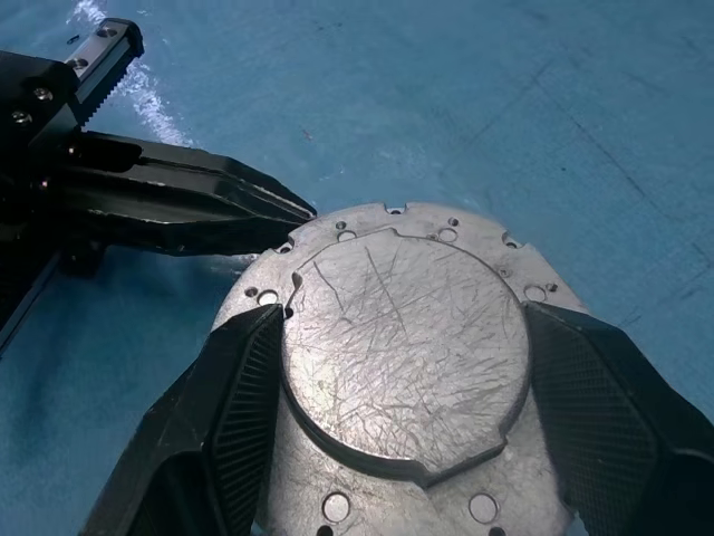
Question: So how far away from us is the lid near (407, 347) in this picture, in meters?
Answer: 0.095 meters.

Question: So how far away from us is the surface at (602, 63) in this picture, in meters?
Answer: 0.218 meters.

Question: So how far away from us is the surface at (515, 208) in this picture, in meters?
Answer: 0.175 meters.

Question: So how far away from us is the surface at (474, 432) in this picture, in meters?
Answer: 0.084 meters.

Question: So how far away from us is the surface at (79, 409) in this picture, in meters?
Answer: 0.144 meters.

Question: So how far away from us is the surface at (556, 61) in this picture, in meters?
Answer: 0.220 meters.

